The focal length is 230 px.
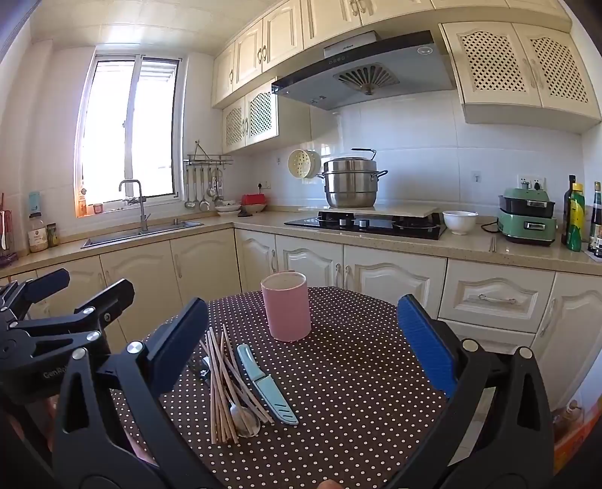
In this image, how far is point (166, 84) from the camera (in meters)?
1.474

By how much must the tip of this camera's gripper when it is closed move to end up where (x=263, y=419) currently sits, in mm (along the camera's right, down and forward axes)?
(-46, 180, 70)

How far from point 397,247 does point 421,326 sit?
2.296 ft

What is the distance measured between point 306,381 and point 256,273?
3.586 ft

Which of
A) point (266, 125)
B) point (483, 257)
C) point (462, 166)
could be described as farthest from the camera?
point (266, 125)

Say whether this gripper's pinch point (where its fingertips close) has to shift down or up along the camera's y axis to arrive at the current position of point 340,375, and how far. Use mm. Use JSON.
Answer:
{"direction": "down", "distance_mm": 173}

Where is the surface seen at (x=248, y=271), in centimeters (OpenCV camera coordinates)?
(-33.0, 24.4, 139.4)

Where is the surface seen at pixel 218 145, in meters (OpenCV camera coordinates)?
(-0.736, -0.752, 1.837)

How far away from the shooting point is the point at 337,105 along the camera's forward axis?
136.5 centimetres

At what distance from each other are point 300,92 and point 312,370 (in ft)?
4.216

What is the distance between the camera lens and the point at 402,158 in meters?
1.188

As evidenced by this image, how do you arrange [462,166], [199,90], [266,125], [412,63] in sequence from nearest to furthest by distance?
[412,63] → [462,166] → [266,125] → [199,90]

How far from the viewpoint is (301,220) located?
1.286 meters

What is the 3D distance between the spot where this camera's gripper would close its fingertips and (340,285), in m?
0.835

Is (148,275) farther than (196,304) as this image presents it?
Yes

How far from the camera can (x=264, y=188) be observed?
2054mm

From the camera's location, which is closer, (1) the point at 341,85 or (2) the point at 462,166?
(2) the point at 462,166

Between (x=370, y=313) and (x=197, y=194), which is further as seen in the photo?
(x=197, y=194)

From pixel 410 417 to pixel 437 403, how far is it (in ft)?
0.141

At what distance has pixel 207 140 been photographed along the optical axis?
175.9cm

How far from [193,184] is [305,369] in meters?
1.775

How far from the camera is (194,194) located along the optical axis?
1.738m

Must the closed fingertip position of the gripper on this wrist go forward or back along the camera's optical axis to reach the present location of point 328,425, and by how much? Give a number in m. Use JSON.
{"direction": "forward", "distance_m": 0.070}

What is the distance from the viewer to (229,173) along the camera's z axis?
1.946 m

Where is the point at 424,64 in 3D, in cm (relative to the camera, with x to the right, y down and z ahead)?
(52.4, -71.6, 69.7)

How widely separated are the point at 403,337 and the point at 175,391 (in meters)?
0.382

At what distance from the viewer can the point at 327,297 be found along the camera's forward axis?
547 mm
